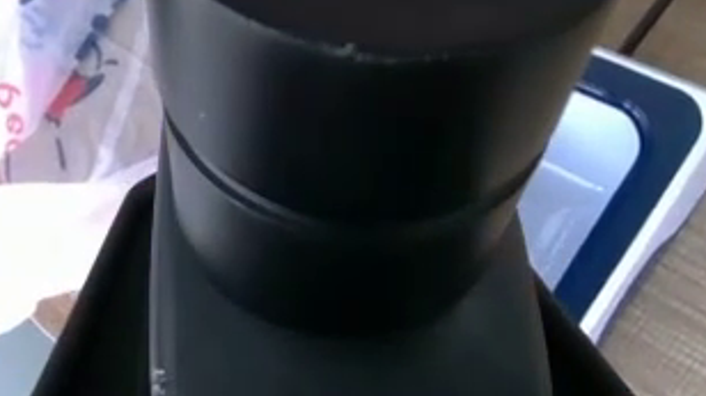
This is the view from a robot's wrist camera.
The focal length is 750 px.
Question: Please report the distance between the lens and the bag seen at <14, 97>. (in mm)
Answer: 368 millimeters.

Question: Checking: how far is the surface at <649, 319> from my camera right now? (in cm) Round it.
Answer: 29 centimeters.

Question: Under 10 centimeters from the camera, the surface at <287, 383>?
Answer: Yes.

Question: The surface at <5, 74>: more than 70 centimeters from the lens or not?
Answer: No.

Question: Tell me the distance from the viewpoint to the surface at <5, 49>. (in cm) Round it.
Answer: 37 centimeters.

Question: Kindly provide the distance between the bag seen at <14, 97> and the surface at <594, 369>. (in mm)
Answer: 351 millimeters.

